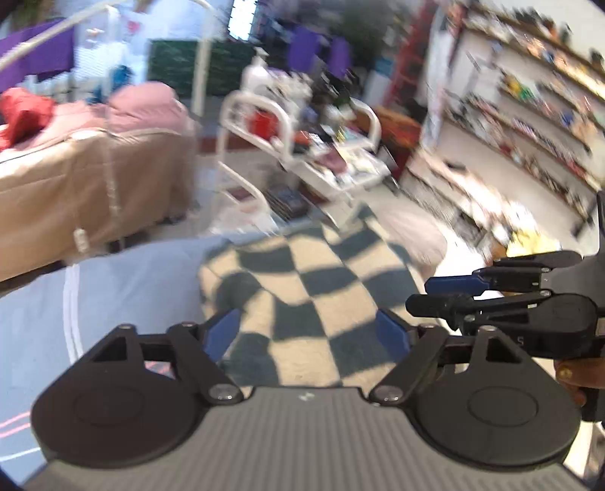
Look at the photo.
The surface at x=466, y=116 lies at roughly 201.8 centimetres from the camera.
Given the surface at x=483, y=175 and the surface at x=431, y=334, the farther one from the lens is the surface at x=483, y=175.
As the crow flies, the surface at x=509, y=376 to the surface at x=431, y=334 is 3.6 centimetres.
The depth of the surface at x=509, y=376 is 5.4 centimetres.
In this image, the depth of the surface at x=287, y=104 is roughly 82.4 centimetres.
